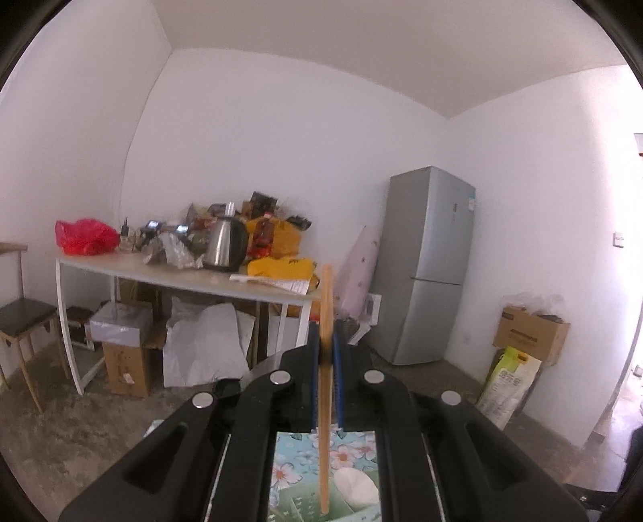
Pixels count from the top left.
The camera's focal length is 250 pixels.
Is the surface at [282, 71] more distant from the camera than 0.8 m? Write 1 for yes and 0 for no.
1
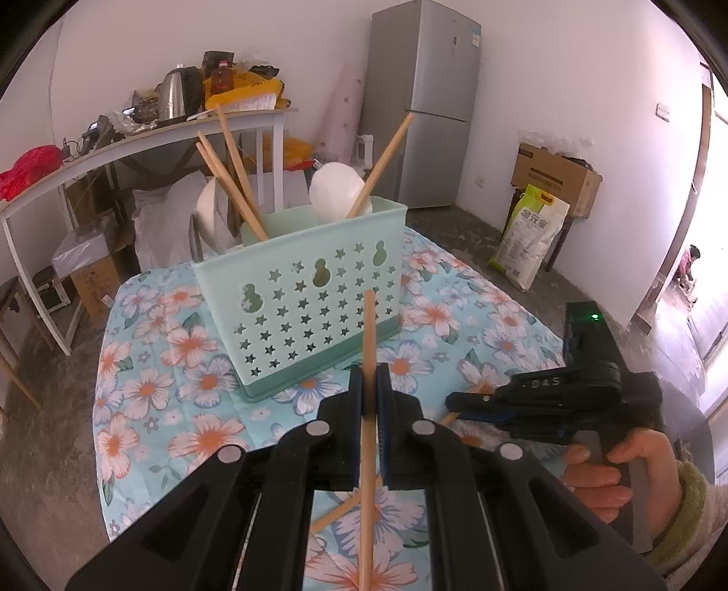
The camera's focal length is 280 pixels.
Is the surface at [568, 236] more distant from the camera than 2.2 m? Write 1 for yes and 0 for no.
0
